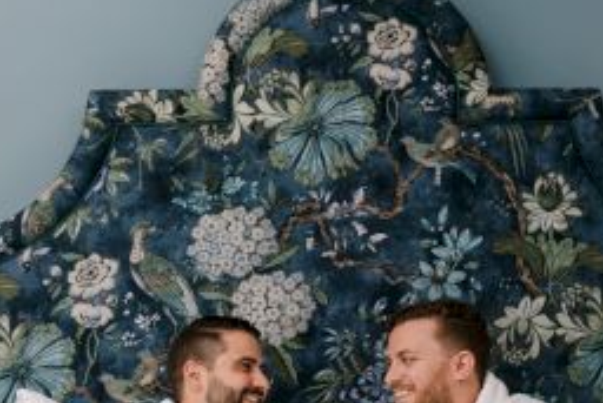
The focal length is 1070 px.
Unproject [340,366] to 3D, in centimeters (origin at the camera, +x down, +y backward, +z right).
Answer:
(41, -261, 10)

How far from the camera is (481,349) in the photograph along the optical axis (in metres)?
2.36

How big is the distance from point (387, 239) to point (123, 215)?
66cm

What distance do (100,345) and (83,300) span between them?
12 centimetres

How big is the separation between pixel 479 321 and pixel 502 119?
0.56m

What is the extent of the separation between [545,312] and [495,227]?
0.79ft

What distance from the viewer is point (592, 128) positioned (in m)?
2.65

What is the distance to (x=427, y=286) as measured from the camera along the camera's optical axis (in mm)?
2613

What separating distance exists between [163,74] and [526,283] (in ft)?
3.56

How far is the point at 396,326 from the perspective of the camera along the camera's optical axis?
240cm

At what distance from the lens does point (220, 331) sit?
7.87 feet

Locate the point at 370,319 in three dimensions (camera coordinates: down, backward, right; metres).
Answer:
(0.29, -2.61, 0.17)

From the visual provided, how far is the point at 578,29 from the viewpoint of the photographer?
2.79m

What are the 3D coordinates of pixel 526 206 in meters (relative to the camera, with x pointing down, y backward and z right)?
(0.01, -2.63, 0.56)

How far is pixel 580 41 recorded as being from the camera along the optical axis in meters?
2.79

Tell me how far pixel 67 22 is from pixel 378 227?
3.24 ft

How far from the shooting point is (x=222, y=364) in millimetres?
2372

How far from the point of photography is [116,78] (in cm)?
284
